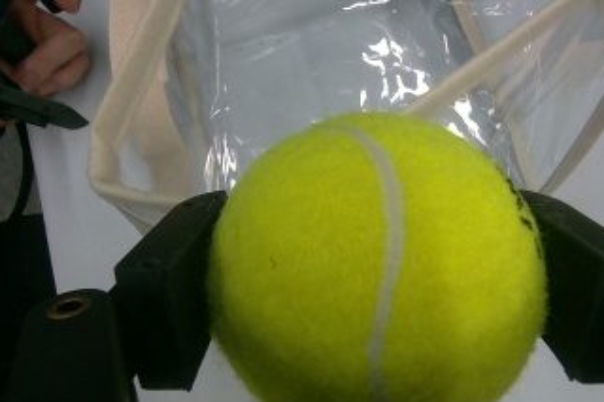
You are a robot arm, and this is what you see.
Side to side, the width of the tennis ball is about 64 mm.
